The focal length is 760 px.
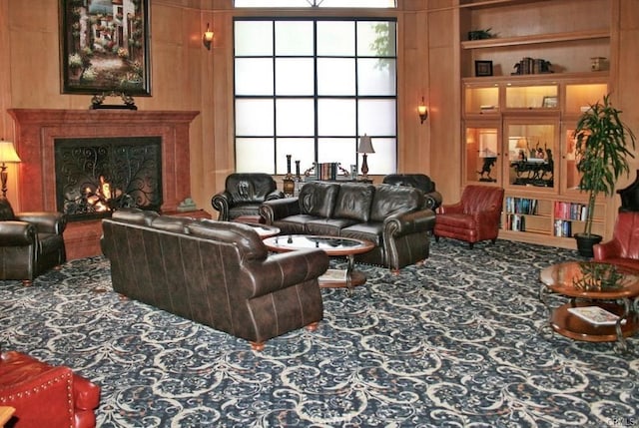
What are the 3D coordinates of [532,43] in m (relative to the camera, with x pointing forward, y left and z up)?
(11.40, -3.21, 2.57)

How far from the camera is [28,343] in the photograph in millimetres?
6285

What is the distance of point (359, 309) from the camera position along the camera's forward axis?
727 centimetres

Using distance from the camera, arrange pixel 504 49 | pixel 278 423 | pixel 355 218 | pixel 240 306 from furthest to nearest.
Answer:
pixel 504 49
pixel 355 218
pixel 240 306
pixel 278 423

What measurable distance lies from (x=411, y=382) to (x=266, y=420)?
1162mm

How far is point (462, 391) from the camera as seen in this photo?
16.8 ft

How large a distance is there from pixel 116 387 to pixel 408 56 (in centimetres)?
854

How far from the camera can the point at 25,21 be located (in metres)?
9.70

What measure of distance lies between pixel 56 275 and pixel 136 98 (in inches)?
132

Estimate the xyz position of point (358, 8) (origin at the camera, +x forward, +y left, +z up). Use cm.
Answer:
(1230, -64, 335)

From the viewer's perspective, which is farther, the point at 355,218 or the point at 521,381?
the point at 355,218

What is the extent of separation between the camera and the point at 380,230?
29.2 feet

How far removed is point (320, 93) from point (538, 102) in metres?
3.53

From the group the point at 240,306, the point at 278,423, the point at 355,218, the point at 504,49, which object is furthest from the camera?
the point at 504,49

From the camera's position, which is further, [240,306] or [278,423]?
[240,306]

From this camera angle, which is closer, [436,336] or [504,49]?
[436,336]

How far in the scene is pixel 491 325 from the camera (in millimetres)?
6715

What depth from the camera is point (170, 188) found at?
1155 cm

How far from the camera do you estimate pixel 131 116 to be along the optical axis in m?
10.7

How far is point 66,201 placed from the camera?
10258 mm

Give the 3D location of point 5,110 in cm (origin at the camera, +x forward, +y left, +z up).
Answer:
(951, 395, 131)

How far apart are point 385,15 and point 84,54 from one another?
4838mm

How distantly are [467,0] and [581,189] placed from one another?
12.5 ft
